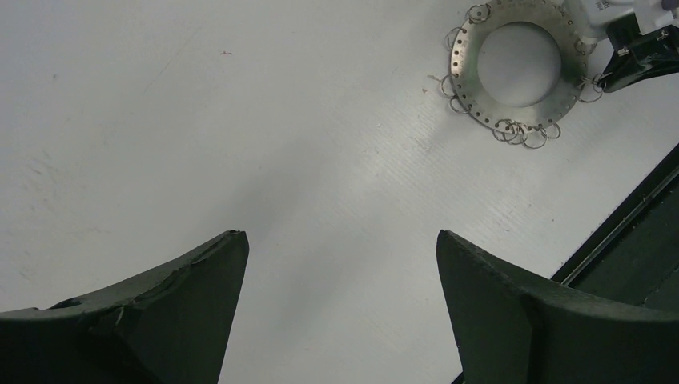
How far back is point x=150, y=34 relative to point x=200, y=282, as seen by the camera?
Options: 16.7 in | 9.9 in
9.9 in
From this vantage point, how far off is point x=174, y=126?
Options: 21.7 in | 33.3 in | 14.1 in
14.1 in
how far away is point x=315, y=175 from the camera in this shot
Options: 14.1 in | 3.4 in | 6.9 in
14.1 in
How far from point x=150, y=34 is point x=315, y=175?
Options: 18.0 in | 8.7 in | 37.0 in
8.7 in
